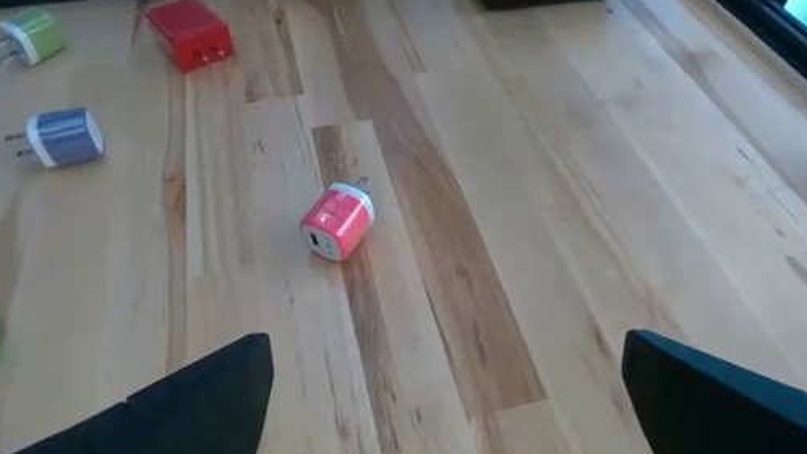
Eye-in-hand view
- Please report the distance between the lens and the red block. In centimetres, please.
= 39.9
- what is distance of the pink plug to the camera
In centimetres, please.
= 29.3
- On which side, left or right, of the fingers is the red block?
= left
